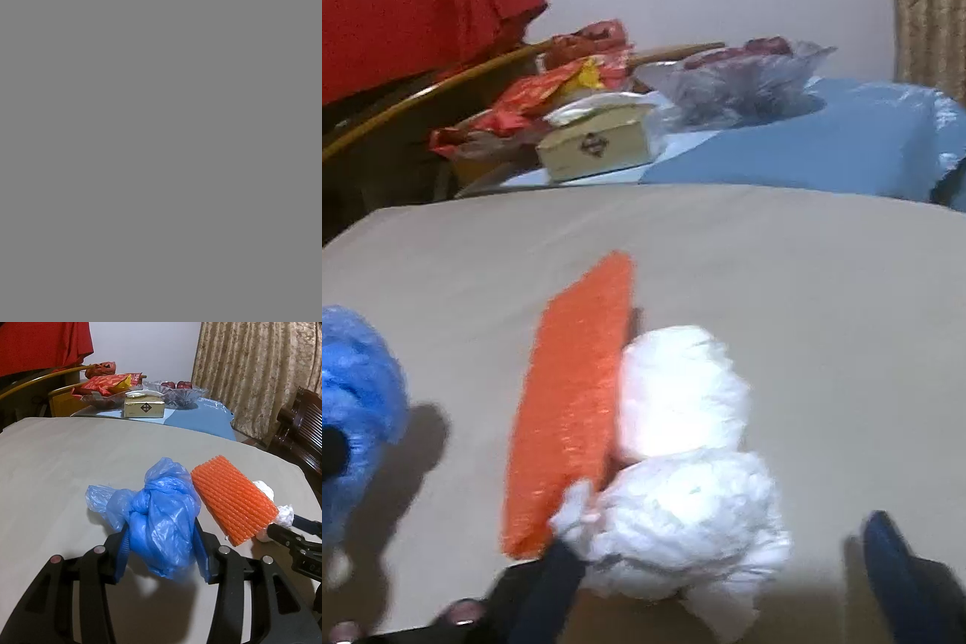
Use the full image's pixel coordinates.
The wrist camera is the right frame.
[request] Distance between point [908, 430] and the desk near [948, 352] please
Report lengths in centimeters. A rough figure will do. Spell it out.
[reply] Five centimetres.
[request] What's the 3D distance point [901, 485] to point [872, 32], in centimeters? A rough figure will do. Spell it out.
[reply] Two hundred thirty-seven centimetres.
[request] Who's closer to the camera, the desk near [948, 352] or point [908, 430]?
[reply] Point [908, 430].
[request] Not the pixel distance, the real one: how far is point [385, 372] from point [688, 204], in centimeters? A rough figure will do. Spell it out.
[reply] Twenty-four centimetres.
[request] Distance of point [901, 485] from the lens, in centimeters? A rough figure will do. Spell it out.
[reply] Thirteen centimetres.
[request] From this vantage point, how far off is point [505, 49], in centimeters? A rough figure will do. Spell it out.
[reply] One hundred three centimetres.
